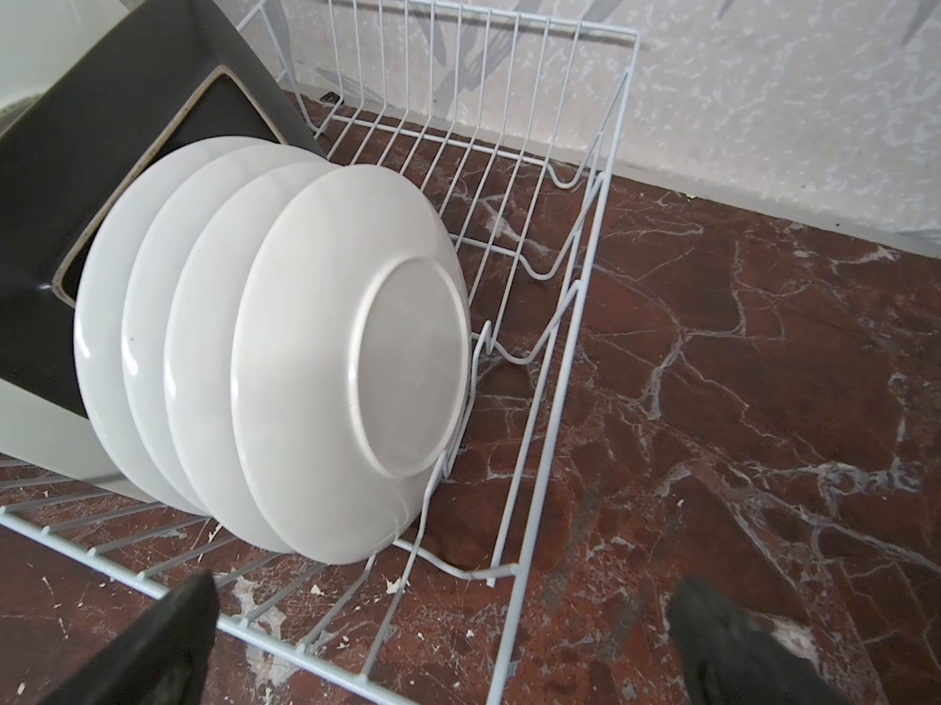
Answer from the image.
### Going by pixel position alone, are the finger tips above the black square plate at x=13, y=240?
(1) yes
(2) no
2

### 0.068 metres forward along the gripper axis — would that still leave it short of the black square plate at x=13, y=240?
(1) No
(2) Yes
2

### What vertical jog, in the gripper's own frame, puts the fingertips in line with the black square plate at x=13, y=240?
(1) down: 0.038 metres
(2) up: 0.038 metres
2

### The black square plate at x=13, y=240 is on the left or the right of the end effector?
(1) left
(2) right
1

